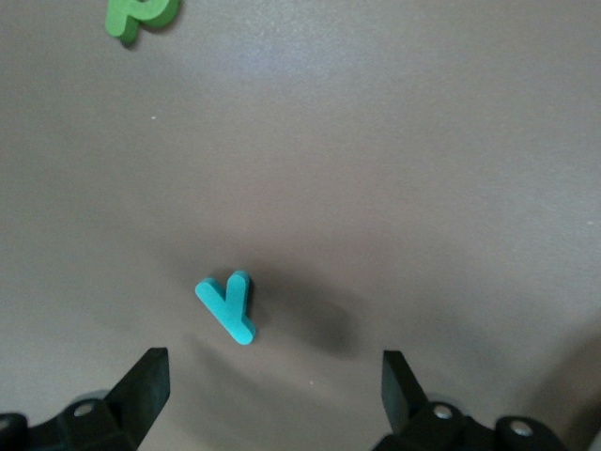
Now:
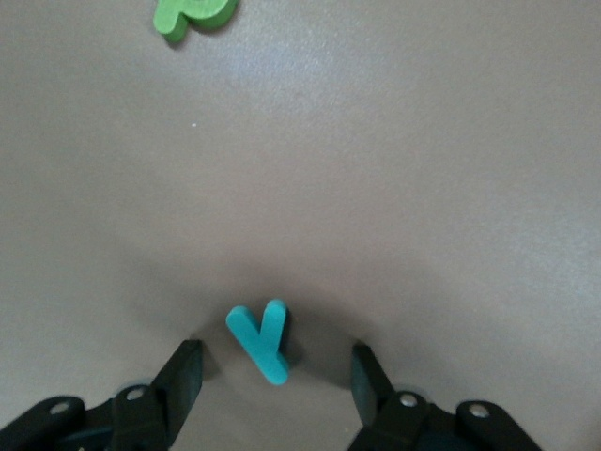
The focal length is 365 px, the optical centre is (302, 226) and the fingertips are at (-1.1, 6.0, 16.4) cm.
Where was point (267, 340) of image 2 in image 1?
[233, 307]
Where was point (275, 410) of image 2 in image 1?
[244, 365]
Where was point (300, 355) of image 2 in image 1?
[268, 318]
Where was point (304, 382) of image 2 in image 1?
[273, 342]
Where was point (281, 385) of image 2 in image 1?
[248, 345]
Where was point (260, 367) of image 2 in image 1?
[227, 329]
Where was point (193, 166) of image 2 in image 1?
[156, 155]
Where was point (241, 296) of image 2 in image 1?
[210, 266]
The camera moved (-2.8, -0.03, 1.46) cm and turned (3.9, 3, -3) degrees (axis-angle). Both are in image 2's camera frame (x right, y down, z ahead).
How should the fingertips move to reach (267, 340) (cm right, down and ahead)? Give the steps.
Same point in image 1: (233, 307)
Lens distortion: small
Corrected for the turn = (233, 307) rotated by (-3.9, -3, 3) degrees = (207, 330)
Parallax in x = 207 - 267 = -60 px
Pixels from centre = 207 - 302 = -95 px
Depth = (focal length · move right - pixels from centre · move ahead) / parallax = (365 · (-2.8) - (-95) · 1.46) / (-60) = (-1022 - (-138.7)) / (-60) = -883.3 / (-60) = 14.7 cm
Right of the camera = (x - centre x) · depth / focal length = (267 - 302) · 14.7 / 365 = -1.4 cm
Down from the camera = (y - centre y) · depth / focal length = (340 - 226) · 14.7 / 365 = 4.6 cm
From the fingertips = (right, down, depth) - fingertips = (-1.4, 4.6, 14.7) - (-1.1, 6.0, 16.4) = (-0.3, -1.4, -1.7) cm
Between the fingers? maybe
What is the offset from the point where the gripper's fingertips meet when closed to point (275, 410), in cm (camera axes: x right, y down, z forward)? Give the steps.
Same point in image 1: (244, 365)
Lens distortion: small
Corrected for the turn = (244, 365) rotated by (-3.9, -3, 3) degrees = (214, 392)
Parallax in x = 214 - 275 = -61 px
Pixels from centre = 214 - 302 = -88 px
Depth = (focal length · move right - pixels from centre · move ahead) / parallax = (365 · (-2.8) - (-88) · 1.46) / (-61) = (-1022 - (-128.48)) / (-61) = -893.52 / (-61) = 14.6 cm
Right of the camera = (x - centre x) · depth / focal length = (275 - 302) · 14.6 / 365 = -1.1 cm
Down from the camera = (y - centre y) · depth / focal length = (410 - 226) · 14.6 / 365 = 7.4 cm
From the fingertips = (right, down, depth) - fingertips = (-1.1, 7.4, 14.6) - (-1.1, 6.0, 16.4) = (0.0, 1.4, -1.8) cm
Between the fingers? maybe
